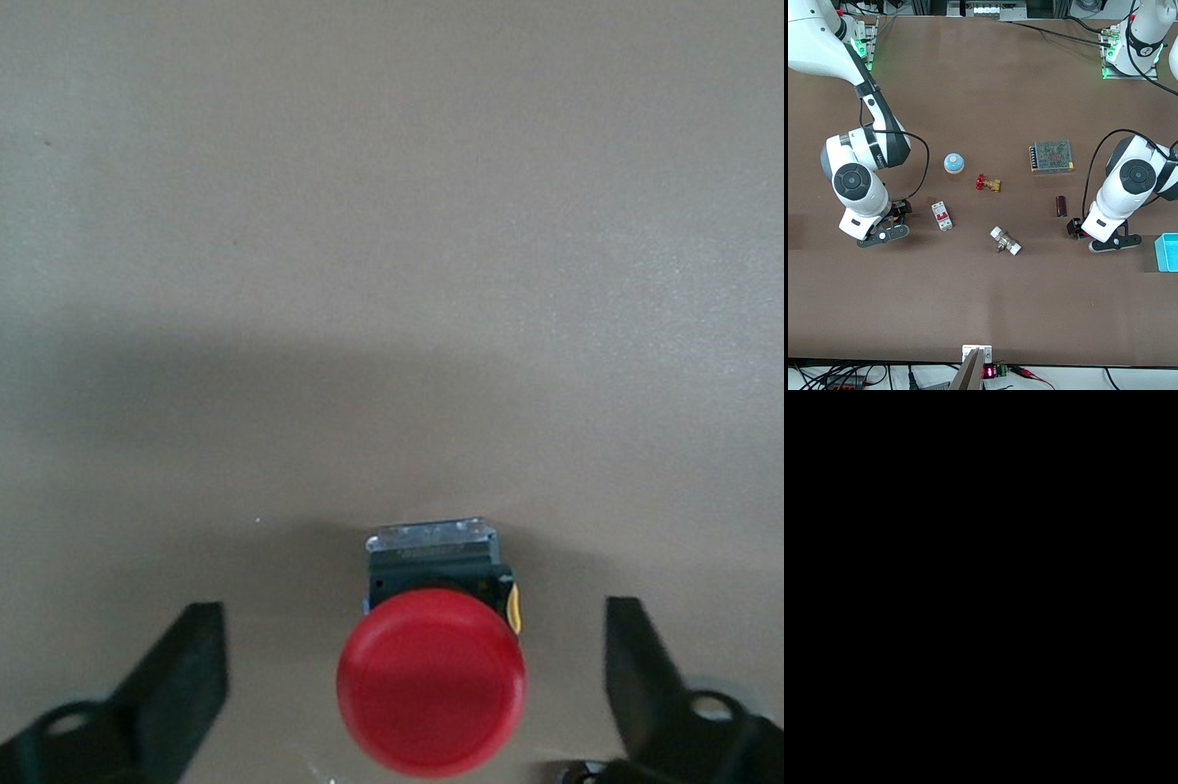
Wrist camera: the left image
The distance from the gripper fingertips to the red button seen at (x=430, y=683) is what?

27 mm.

